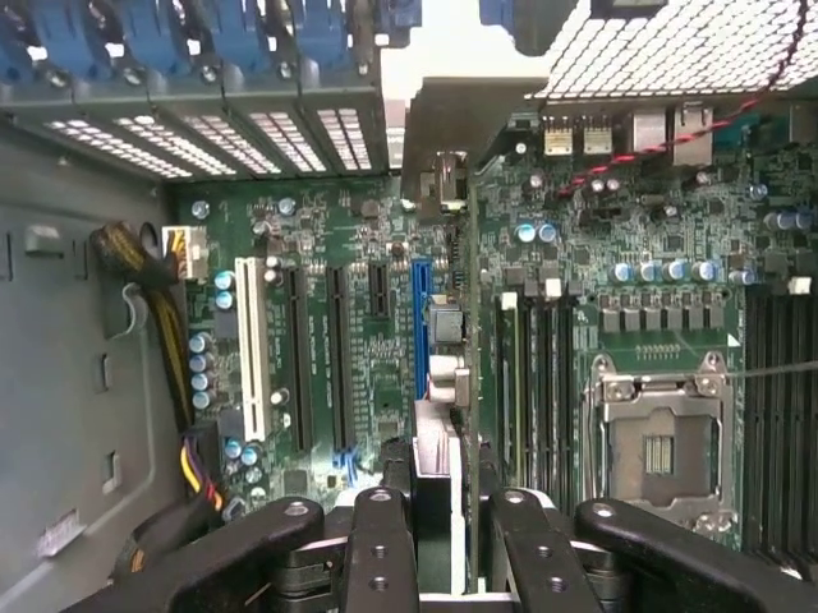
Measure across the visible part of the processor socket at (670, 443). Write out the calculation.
True span ≈ 7.0 cm
Edges: (595, 446), (733, 441)
Apparent span = √((733 - 595)² + (446 - 441)²) = 138 px
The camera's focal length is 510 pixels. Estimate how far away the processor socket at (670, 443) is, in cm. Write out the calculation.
Depth = focal length · true span / apparent span = 510 · 7.0 / 138 = 25.9 cm
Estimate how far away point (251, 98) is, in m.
0.14
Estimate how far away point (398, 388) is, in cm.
24.8
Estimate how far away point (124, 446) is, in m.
0.20
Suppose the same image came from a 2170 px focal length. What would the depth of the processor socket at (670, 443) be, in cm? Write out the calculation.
Depth = focal length · true span / apparent span = 2170 · 7.0 / 138 = 110.1 cm
